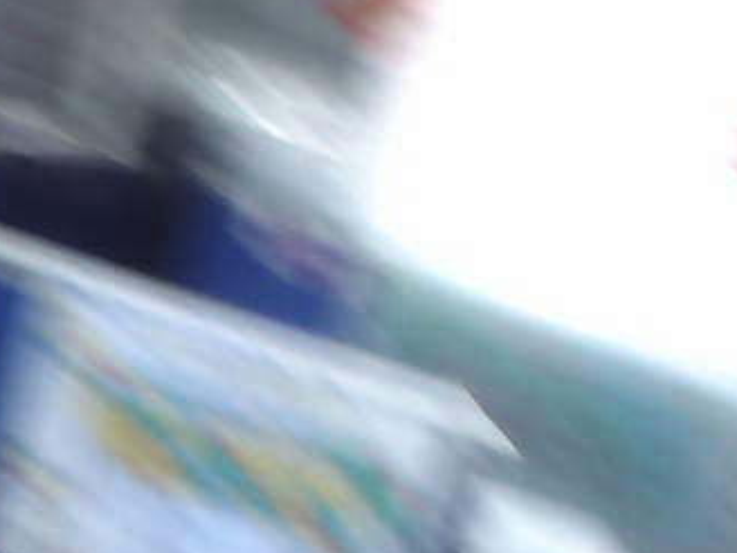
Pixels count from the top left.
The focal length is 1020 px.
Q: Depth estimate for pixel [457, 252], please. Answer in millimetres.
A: The camera is 2108 millimetres from pixel [457, 252].
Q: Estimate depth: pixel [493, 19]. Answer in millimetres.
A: Pixel [493, 19] sits about 2104 millimetres away.
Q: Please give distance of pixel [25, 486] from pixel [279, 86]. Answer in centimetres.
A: About 146.9 centimetres, straight-line.
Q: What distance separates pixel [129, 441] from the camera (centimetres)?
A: The camera is 71.3 centimetres from pixel [129, 441].
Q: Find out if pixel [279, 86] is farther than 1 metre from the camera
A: yes
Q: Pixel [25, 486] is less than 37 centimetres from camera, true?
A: no
